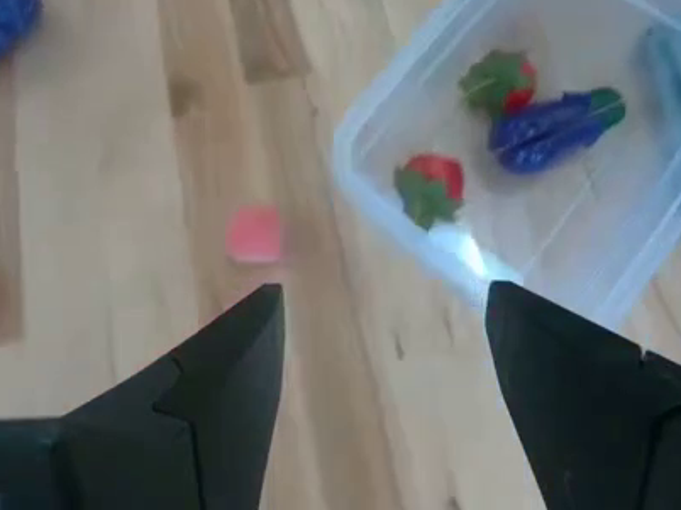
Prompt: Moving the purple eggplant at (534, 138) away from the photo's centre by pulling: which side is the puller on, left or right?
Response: right

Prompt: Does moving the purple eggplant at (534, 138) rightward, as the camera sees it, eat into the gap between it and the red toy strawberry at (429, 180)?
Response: no

